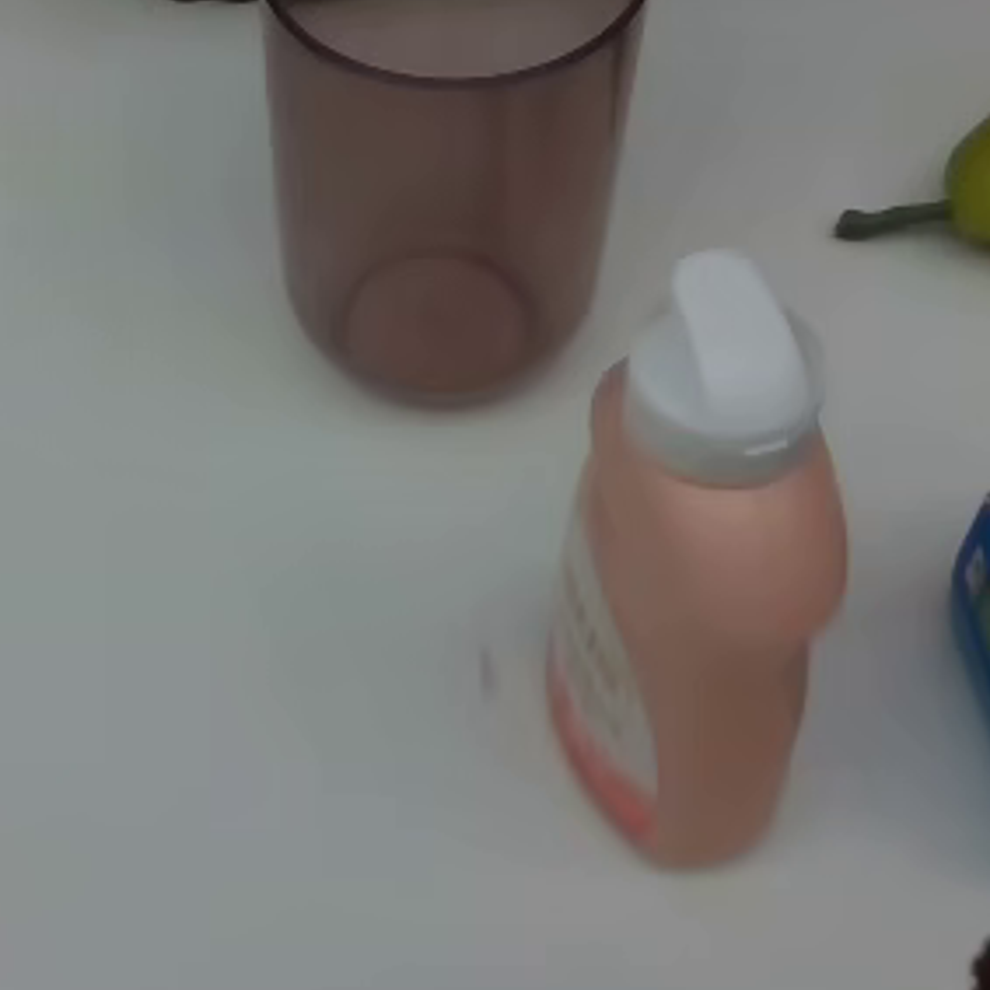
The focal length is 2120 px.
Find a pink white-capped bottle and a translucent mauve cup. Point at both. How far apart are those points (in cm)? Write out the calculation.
Pink white-capped bottle: at (697, 592), depth ≈ 25.5 cm
Translucent mauve cup: at (453, 117), depth ≈ 29.6 cm
Difference in the image plane ≈ 6.8 cm
Depth difference = 29.6 − 25.5 = 4.1 cm
Distance = √(difference in the image plane² + depth difference²) = √(6.8² + 4.1²) = 7.9 cm
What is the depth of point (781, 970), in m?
0.302
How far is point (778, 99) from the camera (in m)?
0.397
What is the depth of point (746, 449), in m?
0.246
